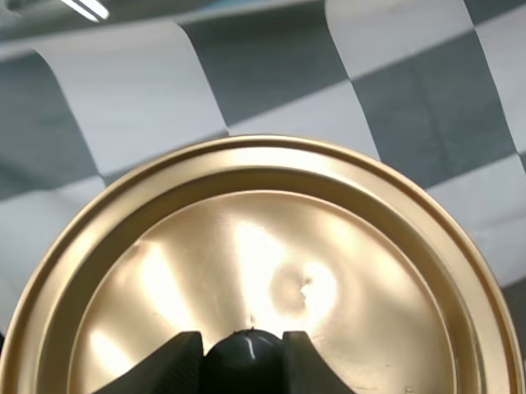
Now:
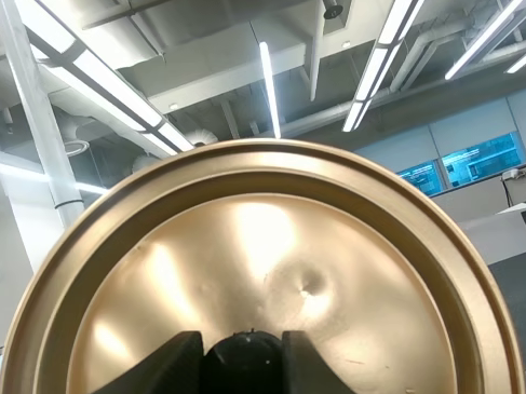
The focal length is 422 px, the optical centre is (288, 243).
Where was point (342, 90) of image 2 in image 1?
out of view
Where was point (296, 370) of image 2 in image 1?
on the gripper
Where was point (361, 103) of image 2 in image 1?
out of view
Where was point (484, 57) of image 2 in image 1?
out of view
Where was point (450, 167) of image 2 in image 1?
hidden
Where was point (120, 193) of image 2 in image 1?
moved
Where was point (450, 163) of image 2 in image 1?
out of view
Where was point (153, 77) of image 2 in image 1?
out of view
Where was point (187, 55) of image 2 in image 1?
out of view
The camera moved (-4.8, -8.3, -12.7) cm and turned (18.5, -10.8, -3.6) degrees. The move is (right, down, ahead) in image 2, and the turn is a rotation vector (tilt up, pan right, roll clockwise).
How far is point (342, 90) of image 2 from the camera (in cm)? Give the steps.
In image 1: out of view, so can't triangulate
Estimated depth ≈ 518.3 cm
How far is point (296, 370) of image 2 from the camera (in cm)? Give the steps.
In image 1: it moves with the camera, so can't triangulate
Estimated depth ≈ 9.3 cm
